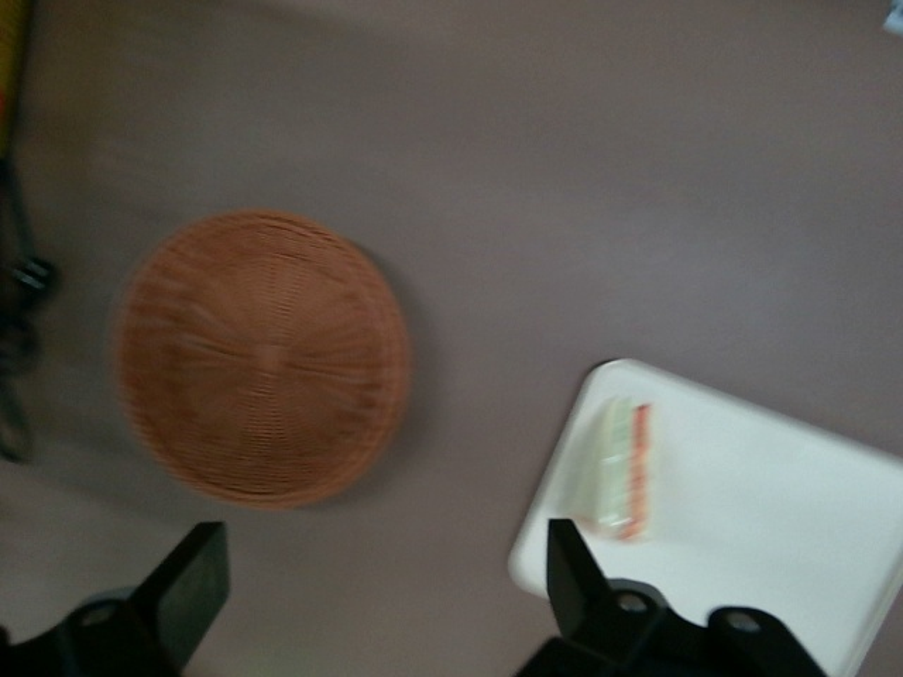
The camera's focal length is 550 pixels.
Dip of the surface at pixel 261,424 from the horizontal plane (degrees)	6
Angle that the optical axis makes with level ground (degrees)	84
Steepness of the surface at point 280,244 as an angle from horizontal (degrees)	53
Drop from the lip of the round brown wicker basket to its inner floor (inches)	1.8
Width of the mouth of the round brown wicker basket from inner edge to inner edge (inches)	10.8
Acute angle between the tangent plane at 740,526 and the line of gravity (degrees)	90
